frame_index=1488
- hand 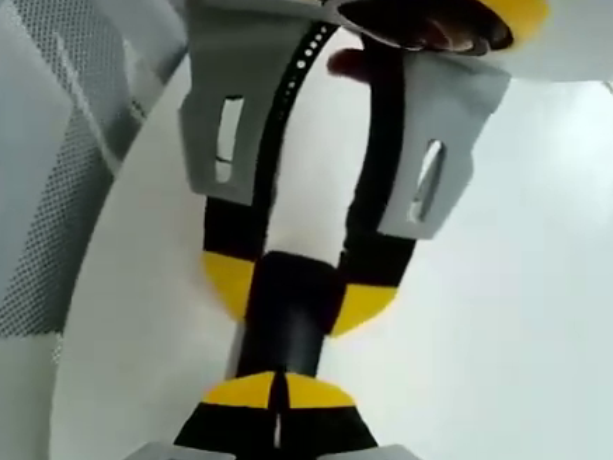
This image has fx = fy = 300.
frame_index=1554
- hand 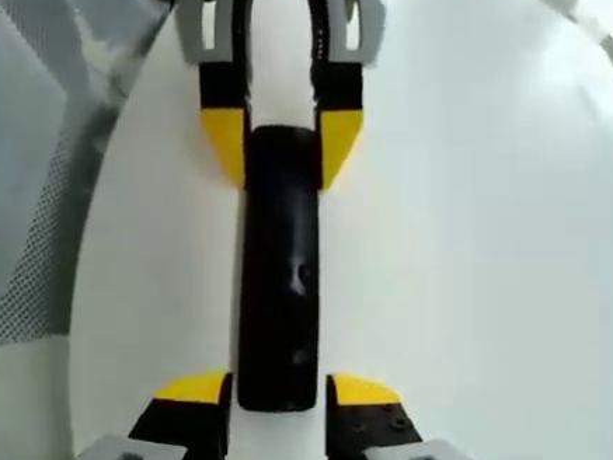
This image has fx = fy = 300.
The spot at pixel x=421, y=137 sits 7.4 inches from the camera.
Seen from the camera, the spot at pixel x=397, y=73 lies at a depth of 8.1 inches.
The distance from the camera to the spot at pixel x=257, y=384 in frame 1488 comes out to 3.6 inches.
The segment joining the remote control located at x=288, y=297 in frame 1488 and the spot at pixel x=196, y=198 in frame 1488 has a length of 3.1 inches.
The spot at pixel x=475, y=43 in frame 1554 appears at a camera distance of 9.6 inches.
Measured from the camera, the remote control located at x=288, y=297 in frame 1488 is 5.1 inches away.
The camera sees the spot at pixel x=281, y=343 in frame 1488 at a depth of 4.8 inches.
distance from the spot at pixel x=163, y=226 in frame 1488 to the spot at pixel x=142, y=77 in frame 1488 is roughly 5.1 inches
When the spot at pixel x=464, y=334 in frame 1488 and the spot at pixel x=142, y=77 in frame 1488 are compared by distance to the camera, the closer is the spot at pixel x=464, y=334 in frame 1488.
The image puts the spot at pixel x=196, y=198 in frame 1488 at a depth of 6.2 inches.
